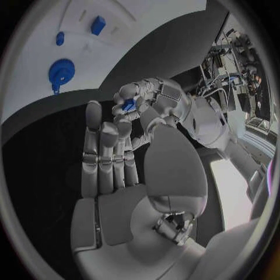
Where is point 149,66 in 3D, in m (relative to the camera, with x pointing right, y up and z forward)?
(0.046, 0.249, 0.280)

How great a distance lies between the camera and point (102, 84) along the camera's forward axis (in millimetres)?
255

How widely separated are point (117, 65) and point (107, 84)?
10.2 centimetres

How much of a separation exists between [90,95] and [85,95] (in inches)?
1.10

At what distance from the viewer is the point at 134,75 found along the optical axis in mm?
312

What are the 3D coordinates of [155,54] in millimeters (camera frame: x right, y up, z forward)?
(60, 240, 213)

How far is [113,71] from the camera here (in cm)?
21.3

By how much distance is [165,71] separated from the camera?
37.4 cm

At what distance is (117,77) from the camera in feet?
0.875

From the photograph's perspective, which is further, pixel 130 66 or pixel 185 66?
pixel 185 66

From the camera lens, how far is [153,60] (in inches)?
9.75

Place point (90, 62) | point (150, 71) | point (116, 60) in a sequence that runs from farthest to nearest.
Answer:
point (150, 71) > point (116, 60) > point (90, 62)

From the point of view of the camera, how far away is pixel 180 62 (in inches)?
11.51

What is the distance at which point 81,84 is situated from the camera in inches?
7.15

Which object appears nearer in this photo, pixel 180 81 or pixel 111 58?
pixel 111 58

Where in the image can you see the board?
(145, 24)

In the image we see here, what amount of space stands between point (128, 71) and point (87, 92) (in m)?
0.171

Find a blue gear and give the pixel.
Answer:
(60, 71)

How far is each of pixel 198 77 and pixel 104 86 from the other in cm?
132.9
